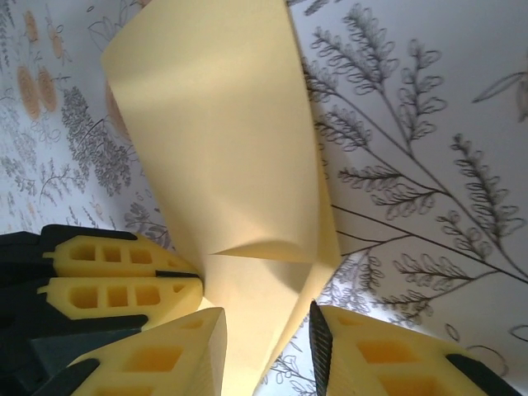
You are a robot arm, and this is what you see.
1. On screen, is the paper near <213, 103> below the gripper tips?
no
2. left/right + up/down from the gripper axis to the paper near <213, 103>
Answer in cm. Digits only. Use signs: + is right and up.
(-2.0, 5.3)
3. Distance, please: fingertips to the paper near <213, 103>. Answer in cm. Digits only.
7.8
